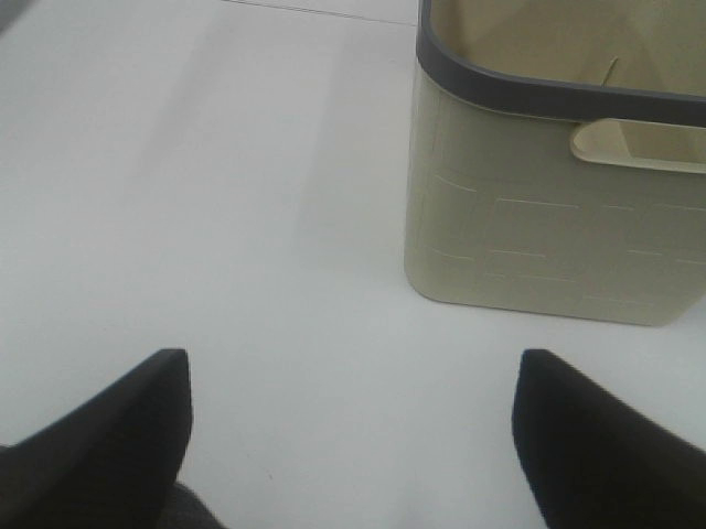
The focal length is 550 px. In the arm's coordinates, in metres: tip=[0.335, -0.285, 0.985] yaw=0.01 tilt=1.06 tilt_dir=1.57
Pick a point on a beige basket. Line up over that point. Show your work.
Beige basket: at (531, 231)
Going straight down, the gripper lands: below the picture
Gap right in the picture ≈ 0.118 m
Gap up in the picture ≈ 0.170 m
Picture right, in the arm's axes = (cos(yaw), sin(yaw)) = (cos(0.01), sin(0.01)) = (1.000, 0.010)
Picture up, in the arm's axes = (-sin(yaw), cos(yaw)) = (-0.010, 1.000)
Move = gap right × picture right + gap up × picture up = 0.118 × (1.000, 0.010) + 0.170 × (-0.010, 1.000) = (0.116, 0.171) m
Goal = tip + move = (0.335, -0.285) + (0.116, 0.171) = (0.451, -0.114) m
Length of the move = √(0.116² + 0.171²) = 0.207 m
Lined up before the move (within 0.02 m)? 0.207 ≥ 0.02, so no
